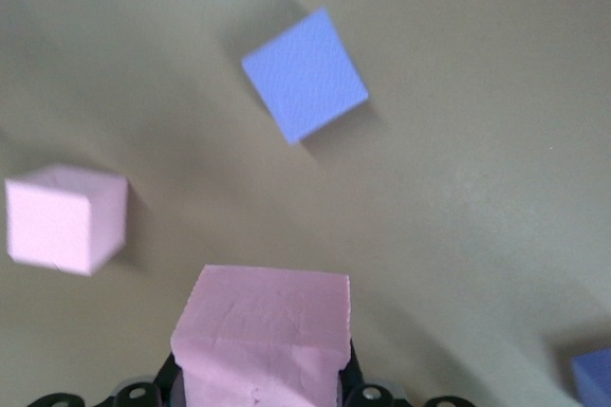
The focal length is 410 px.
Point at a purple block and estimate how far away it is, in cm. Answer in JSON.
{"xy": [598, 370], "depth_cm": 35.8}
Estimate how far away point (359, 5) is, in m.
0.298
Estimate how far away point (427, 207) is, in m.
0.342
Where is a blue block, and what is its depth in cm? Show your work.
Position in the image: (302, 74)
Edge pixels: (281, 34), (332, 118)
Size in pixels = sqrt((332 - 281)^2 + (118 - 34)^2) = 98 px
True size ≈ 6.0 cm
Distance = focal length * true size / size in pixels = 410 * 6.0 / 98 = 25.1 cm
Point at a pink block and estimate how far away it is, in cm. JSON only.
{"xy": [66, 209], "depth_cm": 29.3}
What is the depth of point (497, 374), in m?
0.390
